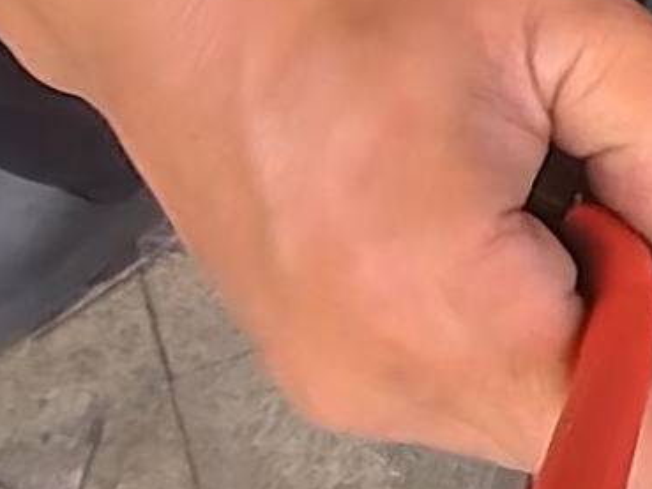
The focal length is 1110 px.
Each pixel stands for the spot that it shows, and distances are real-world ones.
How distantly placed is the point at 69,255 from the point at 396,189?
1.542 feet

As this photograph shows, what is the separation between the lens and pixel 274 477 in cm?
58.3

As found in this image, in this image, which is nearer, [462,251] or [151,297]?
[462,251]

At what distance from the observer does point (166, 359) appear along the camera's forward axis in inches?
23.87

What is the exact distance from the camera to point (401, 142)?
0.145m

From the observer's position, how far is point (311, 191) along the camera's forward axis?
0.149 metres

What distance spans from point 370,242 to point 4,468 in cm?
48.9

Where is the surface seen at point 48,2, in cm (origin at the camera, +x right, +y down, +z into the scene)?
(-4.3, -3.8, 17.3)

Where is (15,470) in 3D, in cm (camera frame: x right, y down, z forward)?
(-16.2, 11.8, 58.6)

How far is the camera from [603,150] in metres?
0.159

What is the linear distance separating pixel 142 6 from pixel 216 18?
0.014 m

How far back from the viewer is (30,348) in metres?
0.603

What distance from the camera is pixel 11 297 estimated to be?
590mm

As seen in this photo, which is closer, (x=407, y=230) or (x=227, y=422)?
(x=407, y=230)

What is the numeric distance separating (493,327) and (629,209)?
32mm

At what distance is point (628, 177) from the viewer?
157 millimetres

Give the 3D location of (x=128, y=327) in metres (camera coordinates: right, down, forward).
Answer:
(-0.108, 0.045, 0.608)

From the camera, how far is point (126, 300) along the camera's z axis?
2.009ft

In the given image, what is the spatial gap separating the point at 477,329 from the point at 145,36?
0.066 m

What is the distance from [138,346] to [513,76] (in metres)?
0.476

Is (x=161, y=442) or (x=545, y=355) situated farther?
(x=161, y=442)
